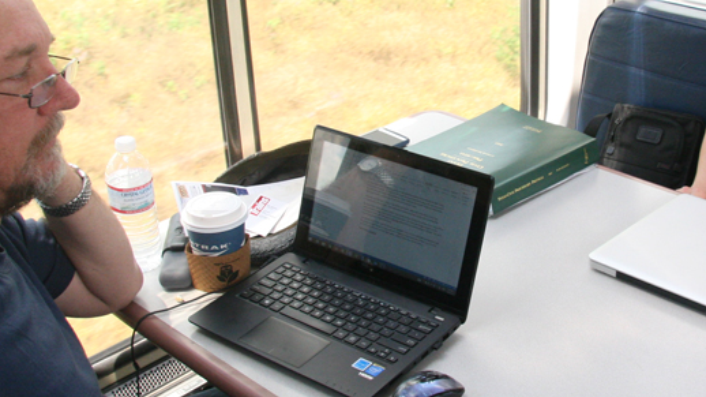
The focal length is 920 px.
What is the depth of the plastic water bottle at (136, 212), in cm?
175.3
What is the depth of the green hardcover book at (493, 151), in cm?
184.8
